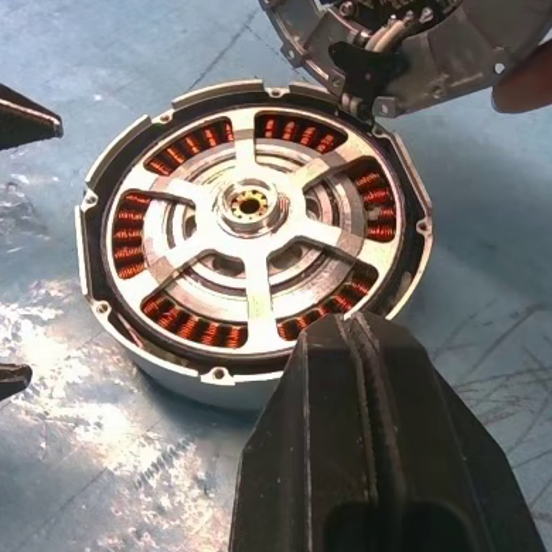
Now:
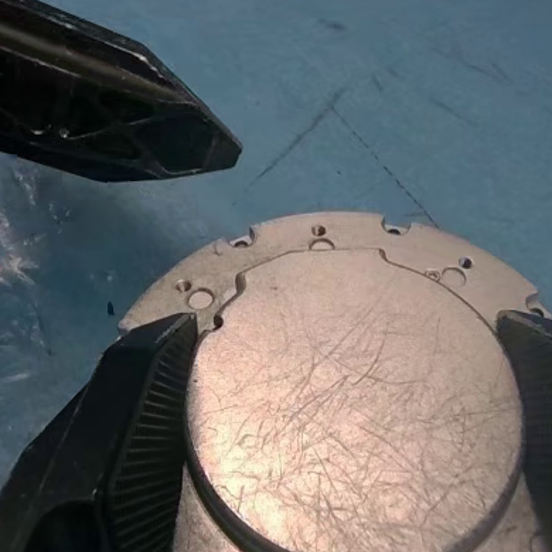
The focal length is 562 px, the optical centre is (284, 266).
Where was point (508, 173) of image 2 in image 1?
hidden
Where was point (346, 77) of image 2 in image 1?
[256, 1]
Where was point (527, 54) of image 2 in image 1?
out of view
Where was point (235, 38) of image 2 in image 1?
out of view
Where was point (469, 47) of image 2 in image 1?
out of view
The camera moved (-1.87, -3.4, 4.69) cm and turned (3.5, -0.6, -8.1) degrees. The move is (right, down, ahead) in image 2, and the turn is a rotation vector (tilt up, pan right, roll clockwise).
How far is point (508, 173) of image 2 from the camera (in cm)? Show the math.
Same point in image 1: hidden, so can't triangulate
Estimated depth ≈ 20.3 cm
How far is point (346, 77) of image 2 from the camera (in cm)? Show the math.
Same point in image 1: (256, 1)
Lens distortion: small
Without the rotation = (256, 1) rotated by (-3.5, 0.6, 8.1) degrees = (297, 41)
Disparity in x = 297 - 346 = -49 px
Pixels from centre = 297 - 284 = 13 px
Depth = (focal length × move right - pixels from centre × move ahead) / disparity = (562 × (-1.87) - 13 × 4.69) / (-49) = (-1050.94 - 60.97) / (-49) = -1111.91 / (-49) = 22.7 cm
